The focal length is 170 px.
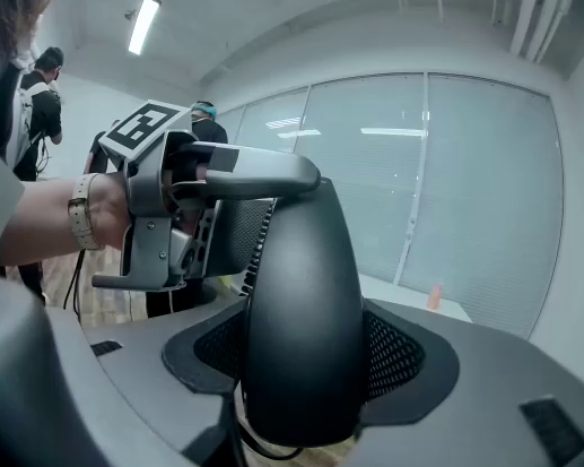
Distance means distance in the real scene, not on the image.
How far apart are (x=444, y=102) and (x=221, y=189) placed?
1530mm

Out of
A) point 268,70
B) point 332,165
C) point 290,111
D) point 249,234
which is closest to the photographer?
point 249,234

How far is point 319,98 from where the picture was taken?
4.253 ft

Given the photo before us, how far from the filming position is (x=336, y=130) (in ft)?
3.977

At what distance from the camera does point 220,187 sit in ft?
0.355

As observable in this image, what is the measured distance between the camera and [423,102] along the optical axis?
31.51 inches

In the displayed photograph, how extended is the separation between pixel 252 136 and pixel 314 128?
2.859 ft

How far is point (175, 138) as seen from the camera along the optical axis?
10.5cm

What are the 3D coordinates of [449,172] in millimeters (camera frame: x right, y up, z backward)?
(976, 358, -769)

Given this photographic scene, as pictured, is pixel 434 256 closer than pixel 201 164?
No

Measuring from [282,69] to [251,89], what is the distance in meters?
0.570

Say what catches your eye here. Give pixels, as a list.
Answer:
- handset [299,318]

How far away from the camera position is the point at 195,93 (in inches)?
112.30

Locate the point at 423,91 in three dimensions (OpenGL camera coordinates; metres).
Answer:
(0.956, 1.031, -0.784)

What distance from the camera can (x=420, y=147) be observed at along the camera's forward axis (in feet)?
2.813

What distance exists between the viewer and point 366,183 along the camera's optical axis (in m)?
1.094

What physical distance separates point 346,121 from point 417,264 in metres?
1.188

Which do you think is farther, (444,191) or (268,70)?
(268,70)
